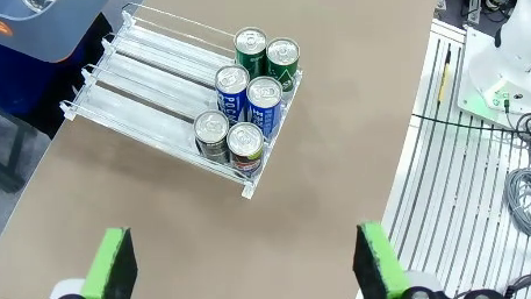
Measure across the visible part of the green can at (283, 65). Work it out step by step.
Physical size ≈ 4.4 cm
Edges: (267, 65), (296, 65)
Size in pixels = 296 - 267 = 29 px
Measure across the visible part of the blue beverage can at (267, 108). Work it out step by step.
Physical size ≈ 4.5 cm
Edges: (249, 108), (280, 108)
Size in pixels = 280 - 249 = 31 px
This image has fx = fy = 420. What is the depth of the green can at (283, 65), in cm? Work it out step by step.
Distance from the camera = focal length · physical size / size in pixels = 420 · 4.4 / 29 = 63.7 cm
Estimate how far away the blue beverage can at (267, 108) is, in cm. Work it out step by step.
Distance from the camera = focal length · physical size / size in pixels = 420 · 4.5 / 31 = 61.0 cm
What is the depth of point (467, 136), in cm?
85.9
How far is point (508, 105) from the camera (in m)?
0.85
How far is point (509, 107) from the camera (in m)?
0.85
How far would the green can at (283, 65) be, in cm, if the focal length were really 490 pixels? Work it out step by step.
Distance from the camera = focal length · physical size / size in pixels = 490 · 4.4 / 29 = 74.3 cm
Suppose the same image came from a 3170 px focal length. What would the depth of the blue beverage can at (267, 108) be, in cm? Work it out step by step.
Distance from the camera = focal length · physical size / size in pixels = 3170 · 4.5 / 31 = 460.2 cm
